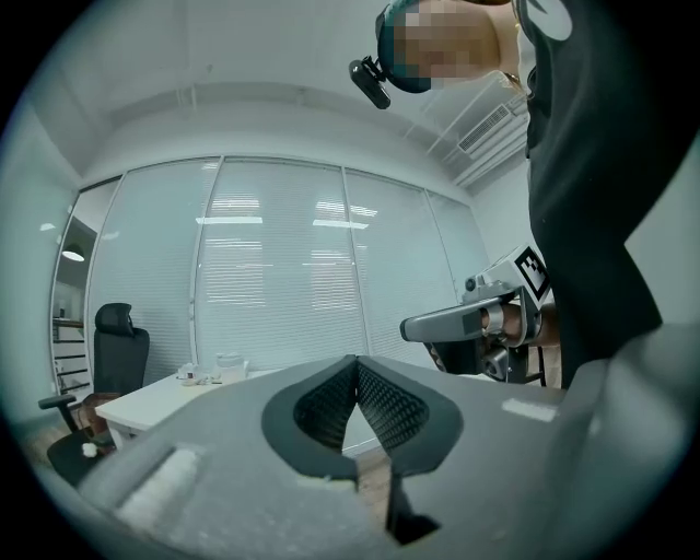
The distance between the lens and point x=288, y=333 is 0.9 m.
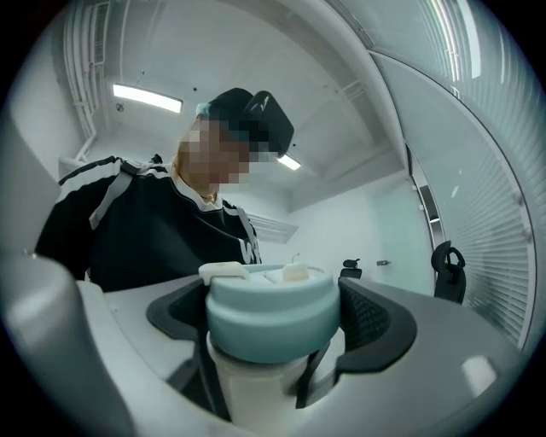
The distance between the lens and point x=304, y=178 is 3.5 m.
